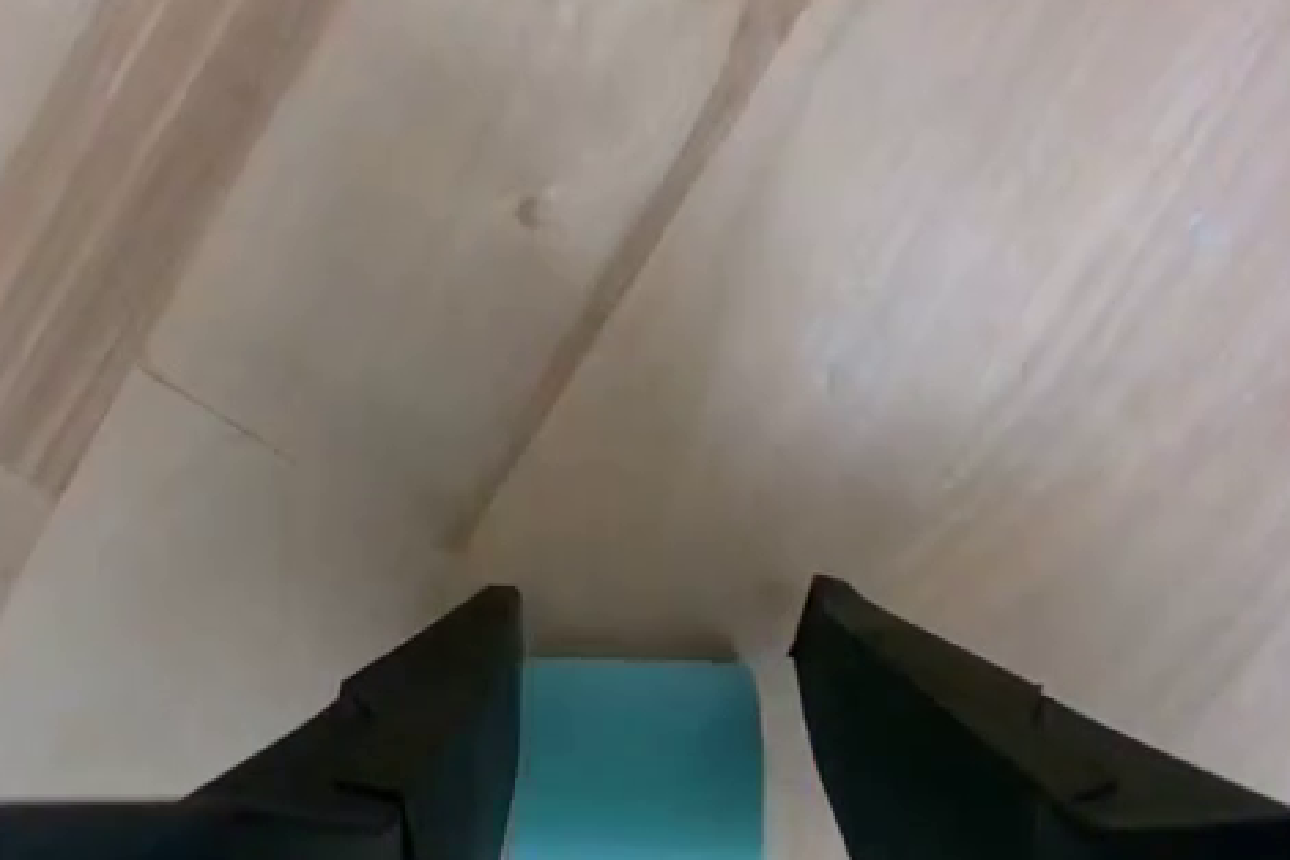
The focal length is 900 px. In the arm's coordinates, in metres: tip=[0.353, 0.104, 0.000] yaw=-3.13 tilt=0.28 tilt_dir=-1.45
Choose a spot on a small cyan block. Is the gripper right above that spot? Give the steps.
Small cyan block: at (639, 798)
Spot straight below the gripper: (671, 607)
Error right in the image ≈ -0.004 m
Error up in the image ≈ -0.015 m
Image right, in the arm's axes = (cos(yaw), sin(yaw)) = (cos(-3.13), sin(-3.13)) = (-1.000, -0.012)
Image up, in the arm's axes = (-sin(yaw), cos(yaw)) = (0.012, -1.000)
Move = error right × image right + error up × image up = -0.004 × (-1.000, -0.012) + (-0.015) × (0.012, -1.000) = (0.004, 0.015) m
New position = tip + move = (0.353, 0.104) + (0.004, 0.015) = (0.357, 0.119) m
Distance to move = √(0.004² + 0.015²) = 0.016 m
Lined up (within 0.02 m)? 0.016 < 0.02, so yes
